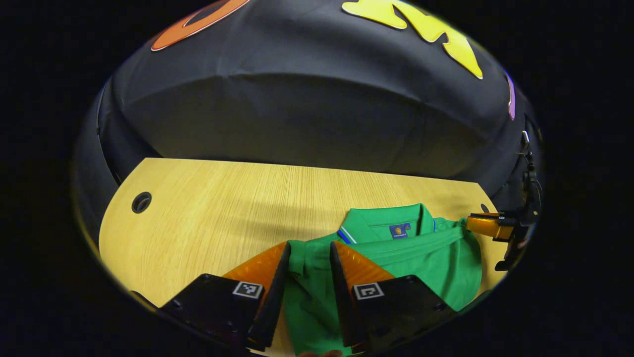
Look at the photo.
**depth from camera for the spot at pixel (343, 259)
Use centimeters. Round it. Say it as you would aloud.**
eleven centimetres

**depth from camera for the spot at pixel (377, 84)
Use centimeters. Round it. Say it as you would aloud.**
sixteen centimetres

**depth from camera for the spot at pixel (404, 106)
Use centimeters. Round it. Say it as you would aloud.**
eighteen centimetres

